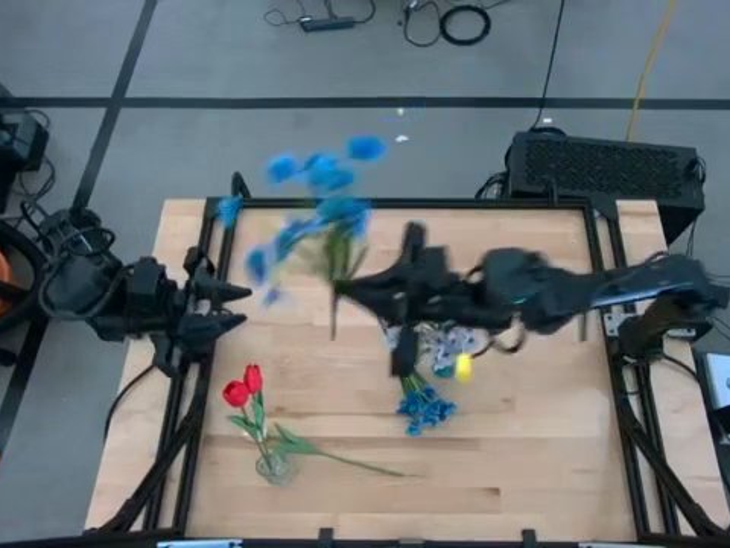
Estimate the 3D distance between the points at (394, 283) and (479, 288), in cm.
10.2
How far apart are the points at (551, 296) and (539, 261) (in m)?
0.084
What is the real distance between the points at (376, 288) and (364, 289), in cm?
2.2
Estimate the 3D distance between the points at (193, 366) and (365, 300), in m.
0.248
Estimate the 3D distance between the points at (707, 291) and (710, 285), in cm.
1.2
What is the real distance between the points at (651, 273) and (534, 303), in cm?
17.8
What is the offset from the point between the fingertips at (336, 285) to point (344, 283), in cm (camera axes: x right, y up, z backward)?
0.9, 0.2, 0.4
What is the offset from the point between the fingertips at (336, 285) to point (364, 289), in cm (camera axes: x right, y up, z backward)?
3.3, -0.5, 0.9
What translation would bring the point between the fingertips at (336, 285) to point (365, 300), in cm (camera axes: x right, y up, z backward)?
3.4, -1.8, 0.3
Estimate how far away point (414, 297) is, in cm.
57.0
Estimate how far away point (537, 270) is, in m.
0.501
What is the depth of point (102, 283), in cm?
58.9
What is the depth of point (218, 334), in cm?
62.4
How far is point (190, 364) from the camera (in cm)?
62.4
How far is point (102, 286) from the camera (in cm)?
58.8
